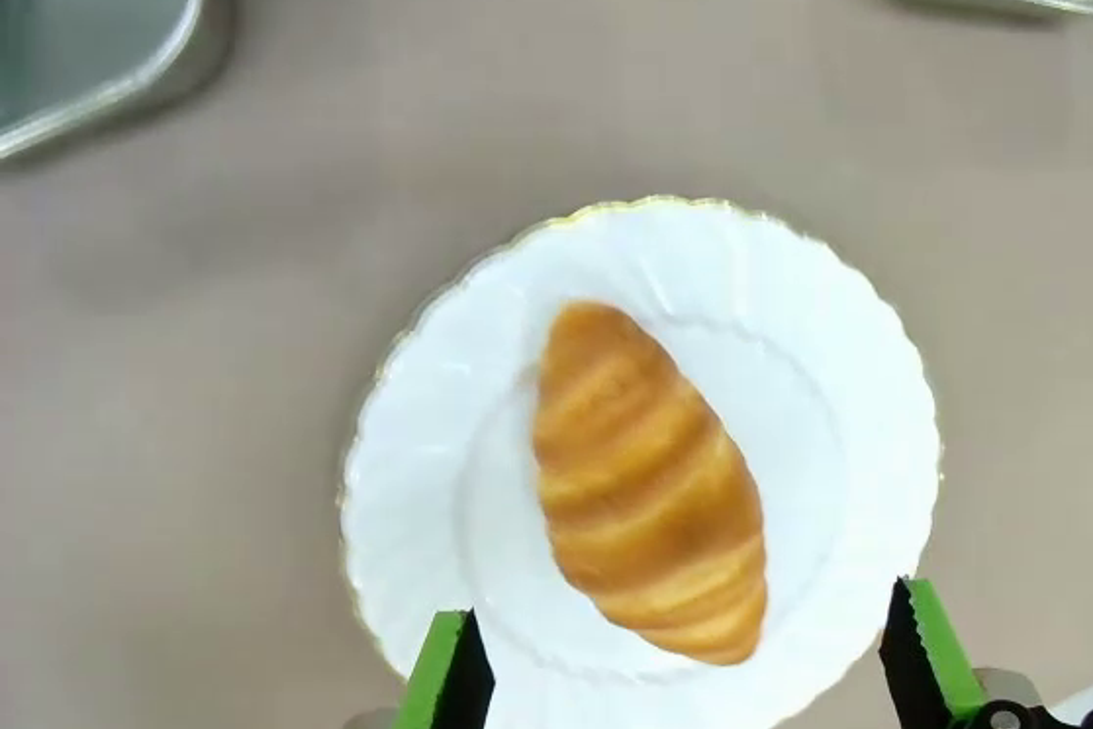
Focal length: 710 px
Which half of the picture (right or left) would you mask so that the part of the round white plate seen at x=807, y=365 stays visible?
Left
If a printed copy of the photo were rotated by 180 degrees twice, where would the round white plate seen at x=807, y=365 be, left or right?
Right
